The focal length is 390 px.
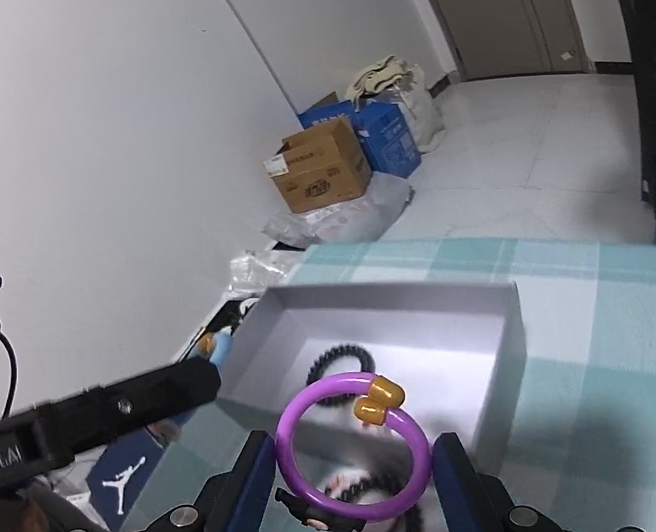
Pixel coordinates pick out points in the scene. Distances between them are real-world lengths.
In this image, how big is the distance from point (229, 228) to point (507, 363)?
1.125 m

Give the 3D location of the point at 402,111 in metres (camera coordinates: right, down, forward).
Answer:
(0.270, -0.603, 1.390)

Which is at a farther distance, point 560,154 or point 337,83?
point 337,83

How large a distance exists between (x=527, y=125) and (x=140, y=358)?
5.474 feet

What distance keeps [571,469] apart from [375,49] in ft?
6.445

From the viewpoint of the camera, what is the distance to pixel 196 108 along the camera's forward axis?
1.088 meters

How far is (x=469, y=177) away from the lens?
4.107 feet

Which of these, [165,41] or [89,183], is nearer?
[89,183]

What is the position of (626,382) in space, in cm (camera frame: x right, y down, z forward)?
(16.8, 5.8, 16.3)

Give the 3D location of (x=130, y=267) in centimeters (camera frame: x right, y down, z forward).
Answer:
(-55.0, -1.6, 98.6)

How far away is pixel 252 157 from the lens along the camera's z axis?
1246mm

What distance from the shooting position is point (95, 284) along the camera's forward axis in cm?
91.1

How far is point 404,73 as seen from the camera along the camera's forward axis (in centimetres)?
132.2

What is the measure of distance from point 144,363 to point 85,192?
51.4 centimetres

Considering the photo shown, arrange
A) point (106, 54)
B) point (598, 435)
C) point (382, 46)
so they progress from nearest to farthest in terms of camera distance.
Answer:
1. point (598, 435)
2. point (106, 54)
3. point (382, 46)

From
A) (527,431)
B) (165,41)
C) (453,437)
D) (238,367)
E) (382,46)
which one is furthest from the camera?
(382,46)

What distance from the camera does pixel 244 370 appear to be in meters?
0.266

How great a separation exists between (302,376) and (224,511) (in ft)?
0.727

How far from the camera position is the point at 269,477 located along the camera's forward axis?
0.326 feet

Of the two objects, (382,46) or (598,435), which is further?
(382,46)

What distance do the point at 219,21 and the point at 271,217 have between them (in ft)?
2.421

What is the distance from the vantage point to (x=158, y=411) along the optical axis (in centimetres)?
11.6

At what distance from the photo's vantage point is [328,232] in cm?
112.5
